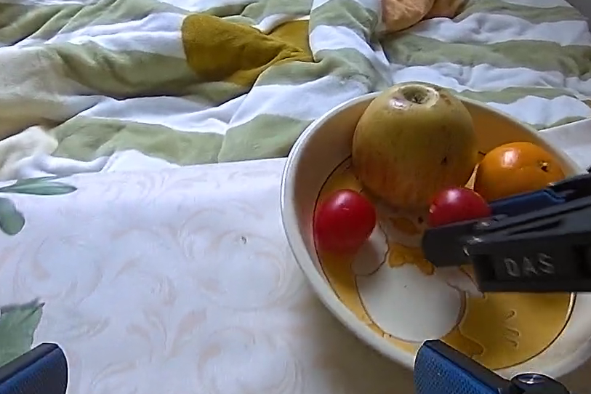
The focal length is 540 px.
Which way across the photo must the orange seen at 512,167 be dragged so that it reaches the small red tomato seen at 342,219? Answer right or left.
left
Looking at the gripper camera image, is the small red tomato seen at 342,219 narrower than 0.5 inches? (yes/no)
no
